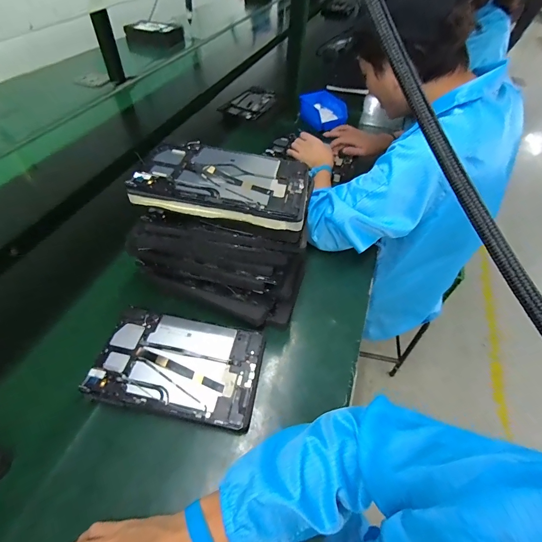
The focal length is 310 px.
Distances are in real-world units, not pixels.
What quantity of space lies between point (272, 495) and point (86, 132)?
149.3 cm

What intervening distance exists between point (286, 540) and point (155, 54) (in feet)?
6.798

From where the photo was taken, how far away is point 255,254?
0.493m

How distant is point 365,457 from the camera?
0.344 m

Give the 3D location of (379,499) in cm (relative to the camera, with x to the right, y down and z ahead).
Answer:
(11.2, 23.8, 32.6)

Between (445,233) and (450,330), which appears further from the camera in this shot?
(450,330)

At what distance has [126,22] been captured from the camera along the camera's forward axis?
1.560 metres

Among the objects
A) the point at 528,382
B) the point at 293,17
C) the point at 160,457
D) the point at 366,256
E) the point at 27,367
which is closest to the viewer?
the point at 160,457

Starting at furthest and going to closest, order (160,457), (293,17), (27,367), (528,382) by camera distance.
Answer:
1. (528,382)
2. (293,17)
3. (27,367)
4. (160,457)

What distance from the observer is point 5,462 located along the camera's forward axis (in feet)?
1.347

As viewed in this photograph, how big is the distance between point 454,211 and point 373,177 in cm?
20.5

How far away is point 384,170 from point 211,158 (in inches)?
12.52

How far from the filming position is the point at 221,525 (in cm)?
33.2

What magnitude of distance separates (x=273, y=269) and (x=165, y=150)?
26.1cm

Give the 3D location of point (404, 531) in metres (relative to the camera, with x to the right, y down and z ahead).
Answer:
(0.114, 0.222, 0.267)

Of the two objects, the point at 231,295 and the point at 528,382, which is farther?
the point at 528,382

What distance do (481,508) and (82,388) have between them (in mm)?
478

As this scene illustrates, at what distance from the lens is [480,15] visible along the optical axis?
115.8cm

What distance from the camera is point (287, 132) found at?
1121 millimetres

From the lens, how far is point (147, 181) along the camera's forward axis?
1.444ft

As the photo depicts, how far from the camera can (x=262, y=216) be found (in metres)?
0.427

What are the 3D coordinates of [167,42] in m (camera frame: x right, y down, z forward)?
(-0.541, -1.201, 1.645)

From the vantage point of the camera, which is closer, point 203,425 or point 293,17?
point 203,425
